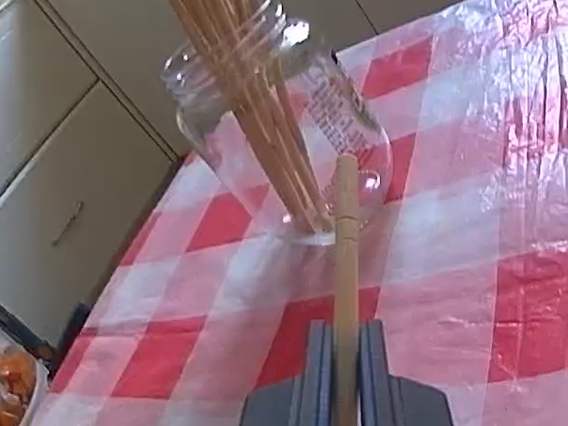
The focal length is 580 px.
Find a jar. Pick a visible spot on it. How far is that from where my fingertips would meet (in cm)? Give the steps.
Where the fingertips would meet: at (351, 358), depth ~ 12.9 cm
Jar: at (276, 55), depth ~ 24.8 cm
Forward = object depth - fingertip depth = 24.8 - 12.9 = 11.9 cm
Right of the fingertips ~ -3.2 cm
Down from the fingertips ~ -10.0 cm
Distance = sqrt(forward**2 + right**2 + down**2) = sqrt(11.9**2 + (-3.2)**2 + (-10.0)**2) = 15.9 cm
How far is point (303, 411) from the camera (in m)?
0.091
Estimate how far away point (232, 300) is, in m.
0.313
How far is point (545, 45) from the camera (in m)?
0.322
